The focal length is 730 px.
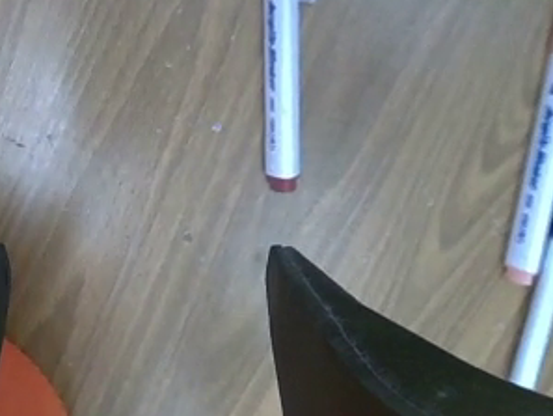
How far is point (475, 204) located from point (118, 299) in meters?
0.150

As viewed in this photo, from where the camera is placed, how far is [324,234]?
30.3 cm

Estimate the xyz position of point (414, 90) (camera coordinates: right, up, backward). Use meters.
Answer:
(0.052, 0.046, -0.291)

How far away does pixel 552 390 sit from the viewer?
1.126ft

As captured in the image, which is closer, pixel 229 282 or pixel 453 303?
pixel 229 282

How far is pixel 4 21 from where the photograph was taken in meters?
0.256

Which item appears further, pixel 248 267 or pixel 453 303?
pixel 453 303

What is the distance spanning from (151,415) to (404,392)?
254 millimetres

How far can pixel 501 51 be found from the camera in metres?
0.293

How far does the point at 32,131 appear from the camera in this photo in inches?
10.61

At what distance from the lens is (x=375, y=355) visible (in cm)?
9.2

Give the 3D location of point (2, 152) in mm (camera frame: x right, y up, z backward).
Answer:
(-106, 21, -270)

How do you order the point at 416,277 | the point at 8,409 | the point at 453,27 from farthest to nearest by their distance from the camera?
the point at 416,277 > the point at 453,27 > the point at 8,409

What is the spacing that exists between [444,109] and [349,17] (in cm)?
5.3

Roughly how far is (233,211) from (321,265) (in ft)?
0.143

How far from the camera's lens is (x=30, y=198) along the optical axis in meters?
0.277

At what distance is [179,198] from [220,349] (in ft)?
0.225

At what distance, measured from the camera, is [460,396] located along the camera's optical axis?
79mm

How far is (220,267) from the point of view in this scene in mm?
299

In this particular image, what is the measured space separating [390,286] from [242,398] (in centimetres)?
7.9

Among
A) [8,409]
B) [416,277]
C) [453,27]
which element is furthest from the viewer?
[416,277]

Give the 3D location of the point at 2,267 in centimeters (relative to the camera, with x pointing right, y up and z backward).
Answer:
(-5.3, -1.2, -13.7)

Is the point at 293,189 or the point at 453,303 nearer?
the point at 293,189
